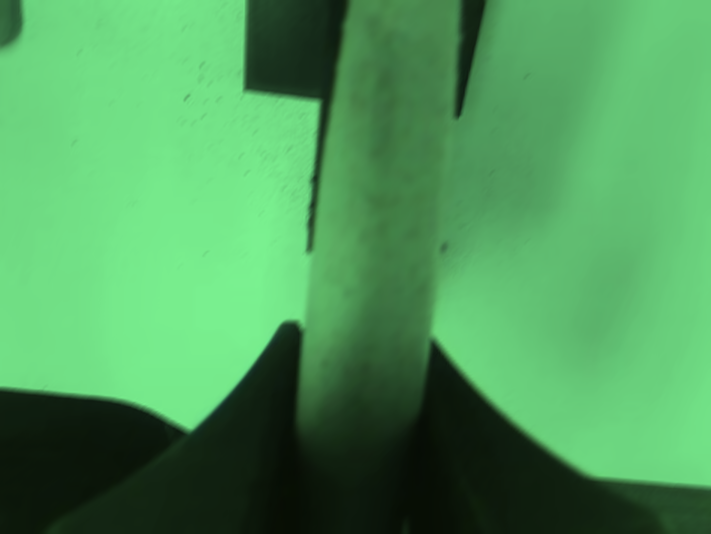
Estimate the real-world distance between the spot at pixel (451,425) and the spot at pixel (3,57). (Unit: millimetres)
198
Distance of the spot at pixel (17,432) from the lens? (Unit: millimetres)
281
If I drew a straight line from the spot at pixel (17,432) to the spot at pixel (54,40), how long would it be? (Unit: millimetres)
203
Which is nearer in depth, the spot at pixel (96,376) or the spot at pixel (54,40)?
spot at pixel (54,40)
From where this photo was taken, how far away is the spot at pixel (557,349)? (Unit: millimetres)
259
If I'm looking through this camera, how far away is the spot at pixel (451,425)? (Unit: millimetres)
78
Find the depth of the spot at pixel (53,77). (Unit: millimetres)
194
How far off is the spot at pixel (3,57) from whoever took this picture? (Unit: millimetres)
190
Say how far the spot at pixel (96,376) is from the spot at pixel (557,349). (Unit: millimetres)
219
